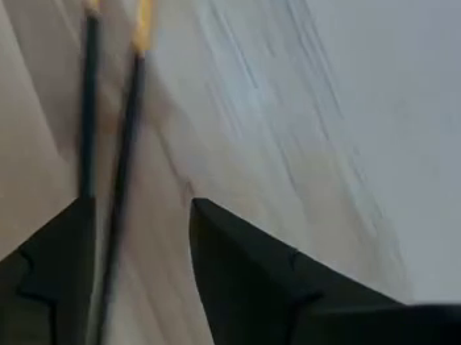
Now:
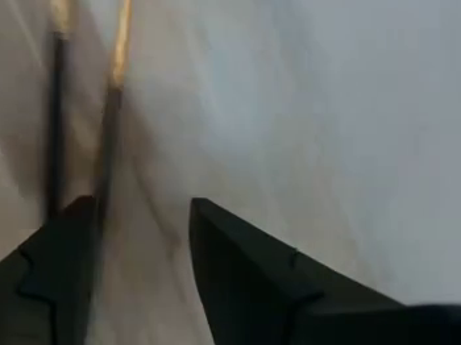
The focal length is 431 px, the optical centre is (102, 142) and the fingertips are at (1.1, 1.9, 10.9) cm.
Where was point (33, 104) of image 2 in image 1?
[69, 75]
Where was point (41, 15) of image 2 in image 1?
out of view
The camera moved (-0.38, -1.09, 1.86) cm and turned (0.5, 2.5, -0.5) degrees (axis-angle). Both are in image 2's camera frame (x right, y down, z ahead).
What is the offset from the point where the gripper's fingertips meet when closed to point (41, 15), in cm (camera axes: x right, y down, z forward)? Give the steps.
Match in image 1: out of view, so can't triangulate
Estimated depth ≈ 11.9 cm
Right of the camera = (x - centre x) · depth / focal length = (41 - 102) · 11.9 / 431 = -1.7 cm
Down from the camera = (y - centre y) · depth / focal length = (15 - 142) · 11.9 / 431 = -3.5 cm
Offset = (right, down, depth) - fingertips = (-1.7, -3.5, 11.9) - (1.1, 1.9, 10.9) = (-2.8, -5.4, 1.0) cm
Would closing now pinch that exact spot? no
